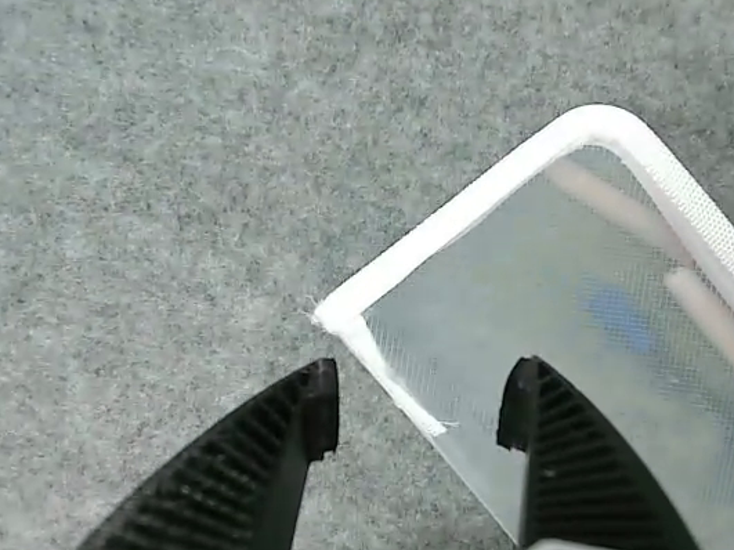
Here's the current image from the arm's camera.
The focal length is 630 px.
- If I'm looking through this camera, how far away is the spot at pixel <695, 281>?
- About 9.1 inches.
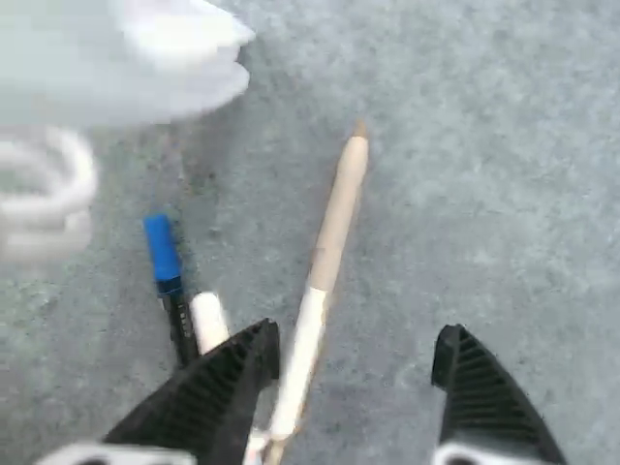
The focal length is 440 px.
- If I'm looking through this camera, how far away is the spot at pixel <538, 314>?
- About 7.2 inches.
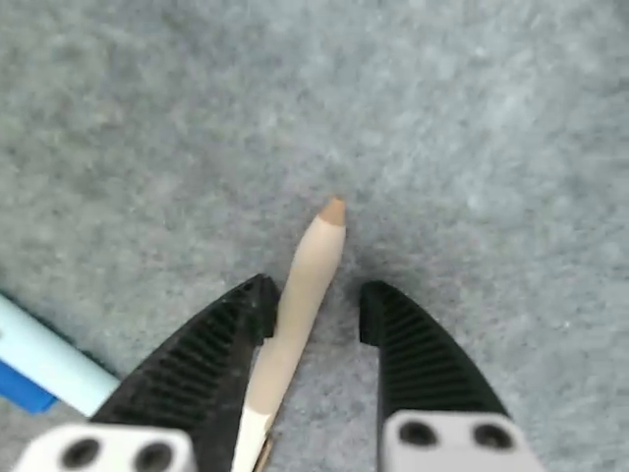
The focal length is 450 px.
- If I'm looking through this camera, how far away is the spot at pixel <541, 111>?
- About 4.6 inches.
